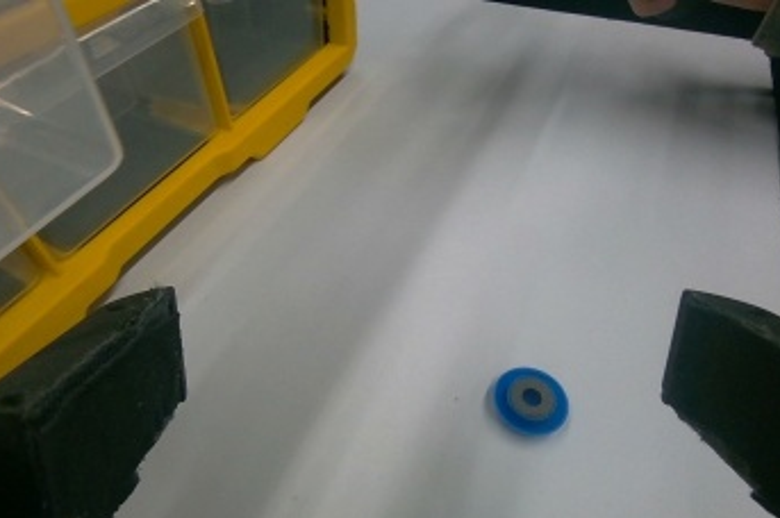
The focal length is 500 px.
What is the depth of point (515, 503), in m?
0.179
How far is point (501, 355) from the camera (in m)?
0.218
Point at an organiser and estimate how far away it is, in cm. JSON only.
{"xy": [139, 51], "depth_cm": 20.6}
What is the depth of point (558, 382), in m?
0.210
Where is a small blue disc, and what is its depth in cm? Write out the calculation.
Location: (528, 391)
Endpoints: (494, 402), (567, 402)
Size in the image = 567 - 494 = 73 px
True size ≈ 2.9 cm
Distance from the camera = focal length * true size / size in the image = 500 * 2.9 / 73 = 19.9 cm
